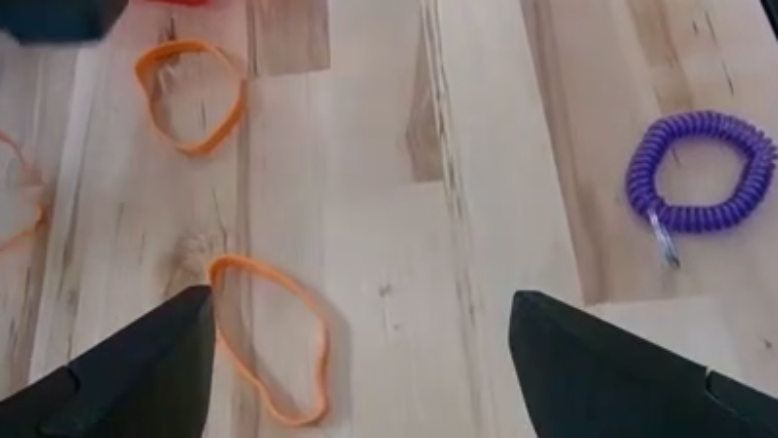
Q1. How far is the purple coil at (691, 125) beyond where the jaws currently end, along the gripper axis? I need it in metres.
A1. 0.140 m

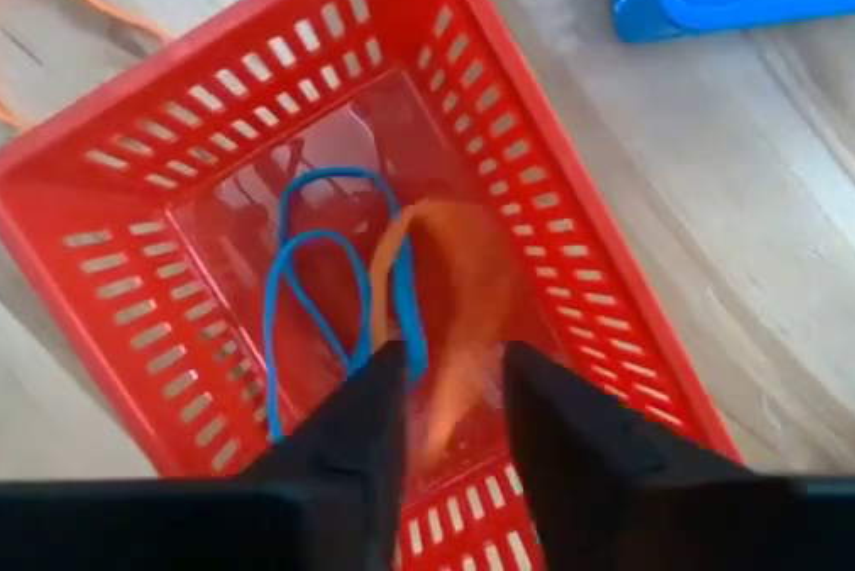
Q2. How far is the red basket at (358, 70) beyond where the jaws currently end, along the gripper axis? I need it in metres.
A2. 0.068 m

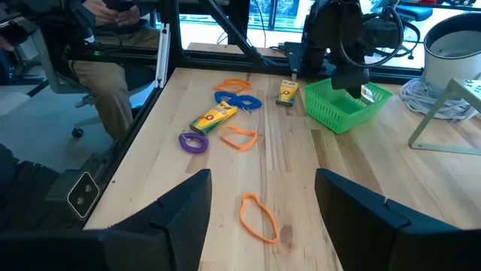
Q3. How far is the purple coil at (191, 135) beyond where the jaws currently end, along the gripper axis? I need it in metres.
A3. 0.302 m

